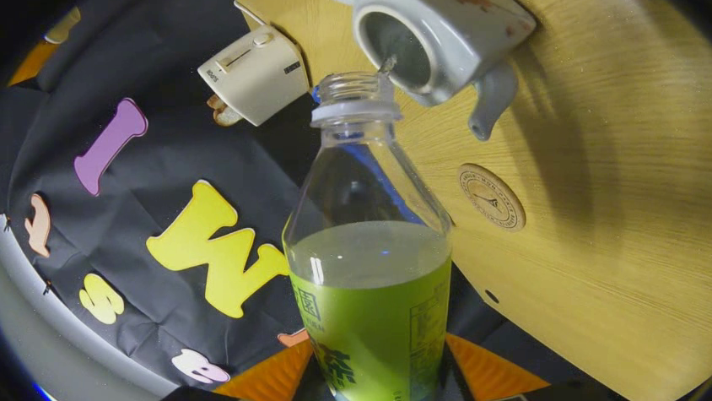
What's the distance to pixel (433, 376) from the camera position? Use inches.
3.7 in.
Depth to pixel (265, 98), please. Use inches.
16.7 in.
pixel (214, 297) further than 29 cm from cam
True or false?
True.
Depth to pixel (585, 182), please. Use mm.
147 mm.
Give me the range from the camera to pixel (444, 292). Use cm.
9.0 cm.
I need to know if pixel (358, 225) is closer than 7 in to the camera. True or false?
True.
